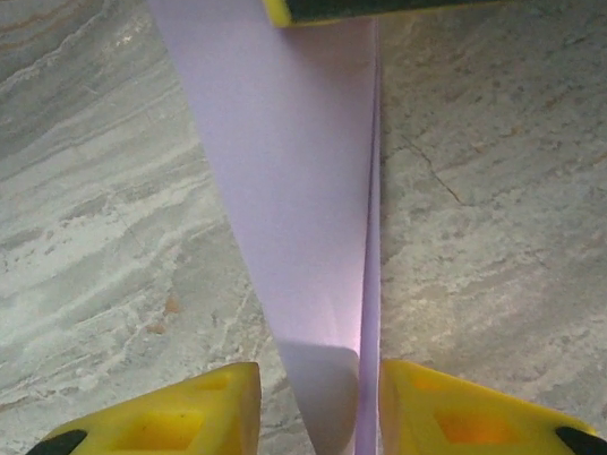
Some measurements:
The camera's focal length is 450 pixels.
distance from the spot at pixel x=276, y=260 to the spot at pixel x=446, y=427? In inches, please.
Approx. 2.1 in
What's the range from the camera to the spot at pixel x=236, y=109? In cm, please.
Approx. 10.6 cm
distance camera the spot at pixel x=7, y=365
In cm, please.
Approx. 12.3 cm
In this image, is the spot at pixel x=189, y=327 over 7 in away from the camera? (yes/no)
No
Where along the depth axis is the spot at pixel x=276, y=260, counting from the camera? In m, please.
Approx. 0.110 m
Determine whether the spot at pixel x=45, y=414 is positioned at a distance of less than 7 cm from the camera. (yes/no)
No
